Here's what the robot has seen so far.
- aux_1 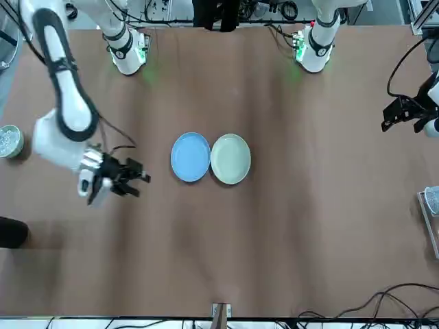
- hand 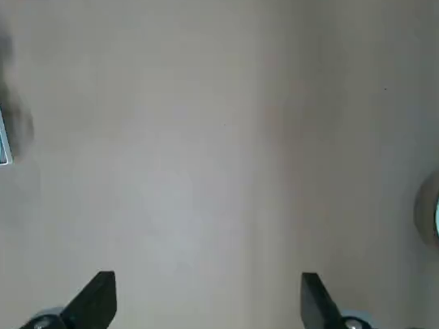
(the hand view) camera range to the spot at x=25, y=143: 613 mm
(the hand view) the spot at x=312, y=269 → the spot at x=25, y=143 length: 614 mm
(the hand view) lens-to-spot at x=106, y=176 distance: 613 mm
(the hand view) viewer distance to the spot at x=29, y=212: 629 mm
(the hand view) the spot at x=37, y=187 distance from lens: 622 mm
